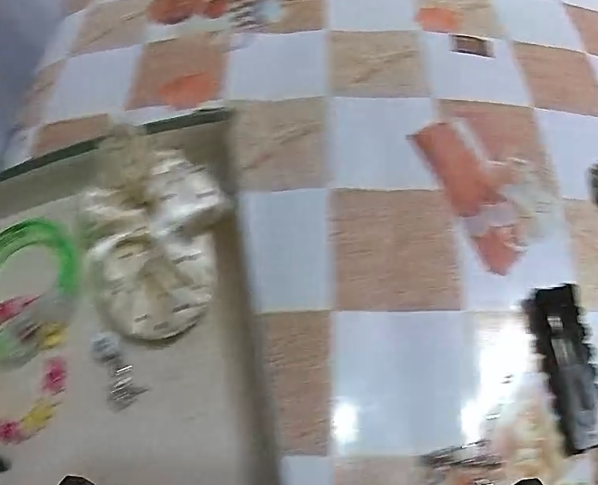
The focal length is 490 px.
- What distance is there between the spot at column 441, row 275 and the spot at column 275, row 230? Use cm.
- 8 centimeters or so.
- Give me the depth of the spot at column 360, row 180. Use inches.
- About 10 inches from the camera.
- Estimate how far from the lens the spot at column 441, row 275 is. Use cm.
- About 23 centimeters.
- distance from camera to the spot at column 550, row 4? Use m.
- I'd estimate 0.32 meters.
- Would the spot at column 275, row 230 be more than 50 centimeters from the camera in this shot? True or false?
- False
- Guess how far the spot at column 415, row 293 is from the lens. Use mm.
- 224 millimeters from the camera.
